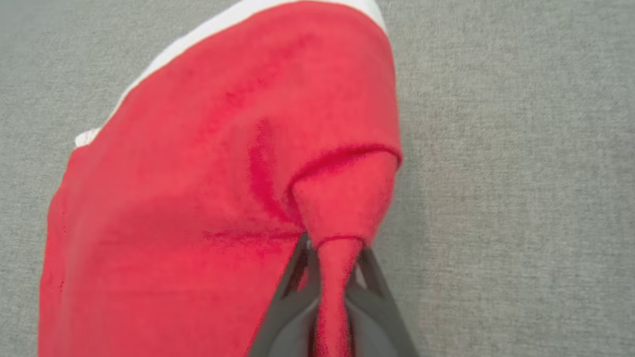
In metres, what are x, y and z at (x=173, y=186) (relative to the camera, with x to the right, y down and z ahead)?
(-0.045, 0.003, 0.123)

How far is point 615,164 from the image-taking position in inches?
6.21

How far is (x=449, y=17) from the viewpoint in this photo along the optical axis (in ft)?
0.71

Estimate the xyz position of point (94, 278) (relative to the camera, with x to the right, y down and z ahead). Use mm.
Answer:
(-76, 34, 131)

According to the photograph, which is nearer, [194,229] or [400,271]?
[194,229]

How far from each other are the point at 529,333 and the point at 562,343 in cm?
1.1

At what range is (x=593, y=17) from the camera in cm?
19.7

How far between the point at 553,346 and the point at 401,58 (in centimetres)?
14.7

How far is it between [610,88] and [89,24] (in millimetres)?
328

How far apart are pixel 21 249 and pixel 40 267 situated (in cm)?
2.0

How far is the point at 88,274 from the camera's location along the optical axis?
13.2 cm

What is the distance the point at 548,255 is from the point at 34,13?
40.4 centimetres

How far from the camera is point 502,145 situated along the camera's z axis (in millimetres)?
172

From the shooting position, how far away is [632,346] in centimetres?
12.8

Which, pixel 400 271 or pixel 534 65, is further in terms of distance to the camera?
pixel 534 65

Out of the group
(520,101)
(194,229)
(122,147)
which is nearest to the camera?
(194,229)

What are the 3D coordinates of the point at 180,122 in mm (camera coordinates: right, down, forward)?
(-46, -19, 133)

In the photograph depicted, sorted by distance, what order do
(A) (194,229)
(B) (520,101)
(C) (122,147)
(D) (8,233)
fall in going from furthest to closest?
1. (D) (8,233)
2. (B) (520,101)
3. (C) (122,147)
4. (A) (194,229)

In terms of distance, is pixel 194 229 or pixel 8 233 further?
pixel 8 233

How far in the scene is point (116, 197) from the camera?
0.431 ft

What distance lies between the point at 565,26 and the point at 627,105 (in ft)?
0.17

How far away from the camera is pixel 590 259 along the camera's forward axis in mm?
144

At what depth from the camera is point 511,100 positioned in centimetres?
18.1
